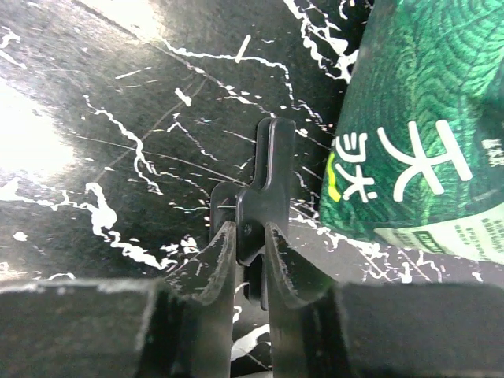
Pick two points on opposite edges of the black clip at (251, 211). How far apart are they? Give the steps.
True span ≈ 4.1 cm
Endpoints: (210, 208), (288, 215)
Span in pixels = √((288 - 210)² + (215 - 208)²) = 78 px
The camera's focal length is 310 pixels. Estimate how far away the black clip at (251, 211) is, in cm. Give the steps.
Distance = focal length · true span / span in pixels = 310 · 4.1 / 78 = 16.3 cm
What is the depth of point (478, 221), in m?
0.116
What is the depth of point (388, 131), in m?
0.118
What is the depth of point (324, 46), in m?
0.166
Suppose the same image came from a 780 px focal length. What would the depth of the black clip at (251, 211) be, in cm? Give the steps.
Distance = focal length · true span / span in pixels = 780 · 4.1 / 78 = 41.0 cm
